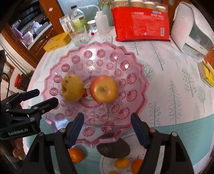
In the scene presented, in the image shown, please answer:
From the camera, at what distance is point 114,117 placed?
16.7cm

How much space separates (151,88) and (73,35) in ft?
1.180

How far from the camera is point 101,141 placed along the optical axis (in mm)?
127

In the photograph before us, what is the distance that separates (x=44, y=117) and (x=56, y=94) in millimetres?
126

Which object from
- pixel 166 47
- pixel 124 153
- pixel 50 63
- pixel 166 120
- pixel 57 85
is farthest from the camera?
pixel 50 63

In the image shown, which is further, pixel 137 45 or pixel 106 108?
pixel 137 45

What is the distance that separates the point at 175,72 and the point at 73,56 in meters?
0.369

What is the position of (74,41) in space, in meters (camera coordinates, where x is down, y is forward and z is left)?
(-0.234, 0.307, 0.155)

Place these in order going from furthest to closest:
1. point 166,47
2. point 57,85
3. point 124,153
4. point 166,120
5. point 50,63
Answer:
point 50,63 > point 166,47 > point 57,85 > point 166,120 > point 124,153

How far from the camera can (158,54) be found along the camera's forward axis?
0.844 ft

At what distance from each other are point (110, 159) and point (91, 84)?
0.205 metres

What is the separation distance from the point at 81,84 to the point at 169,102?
25.6 cm

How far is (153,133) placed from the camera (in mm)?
63

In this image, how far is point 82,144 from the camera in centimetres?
12.9

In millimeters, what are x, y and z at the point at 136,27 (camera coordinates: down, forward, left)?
(-249, 230, -115)

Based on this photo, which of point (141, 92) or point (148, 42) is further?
point (148, 42)

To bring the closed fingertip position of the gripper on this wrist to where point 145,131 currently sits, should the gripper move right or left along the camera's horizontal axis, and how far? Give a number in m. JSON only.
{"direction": "right", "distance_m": 0.037}

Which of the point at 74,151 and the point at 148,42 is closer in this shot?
the point at 74,151

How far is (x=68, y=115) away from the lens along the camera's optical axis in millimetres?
190

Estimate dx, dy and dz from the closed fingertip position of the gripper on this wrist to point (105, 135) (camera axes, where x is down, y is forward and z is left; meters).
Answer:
(0.043, 0.008, 0.005)

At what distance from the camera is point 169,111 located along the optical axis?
185 millimetres

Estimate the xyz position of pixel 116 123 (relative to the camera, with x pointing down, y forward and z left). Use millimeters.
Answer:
(62, 152, -18)

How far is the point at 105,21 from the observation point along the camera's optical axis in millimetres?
282

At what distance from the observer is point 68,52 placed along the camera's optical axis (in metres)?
0.224

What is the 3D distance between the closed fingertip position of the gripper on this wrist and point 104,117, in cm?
5.9

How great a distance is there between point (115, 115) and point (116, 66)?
13.2 centimetres

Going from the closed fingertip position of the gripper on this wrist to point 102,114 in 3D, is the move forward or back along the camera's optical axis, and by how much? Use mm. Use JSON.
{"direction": "forward", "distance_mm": 63}
